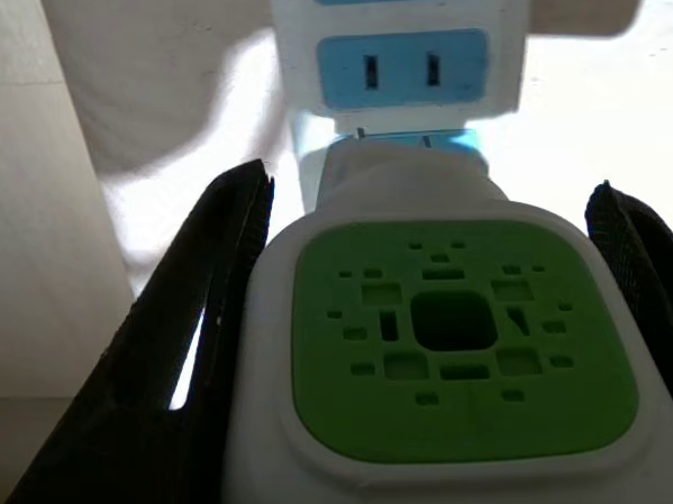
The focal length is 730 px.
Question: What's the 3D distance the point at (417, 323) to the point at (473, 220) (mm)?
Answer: 18 mm

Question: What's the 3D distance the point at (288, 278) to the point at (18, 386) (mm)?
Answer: 1951 mm

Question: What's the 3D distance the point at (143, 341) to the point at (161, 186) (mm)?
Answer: 141 mm

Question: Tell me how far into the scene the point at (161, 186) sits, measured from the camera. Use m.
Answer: 0.224 m

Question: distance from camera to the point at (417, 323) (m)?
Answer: 0.086 m

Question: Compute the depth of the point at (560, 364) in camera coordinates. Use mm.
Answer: 79 mm

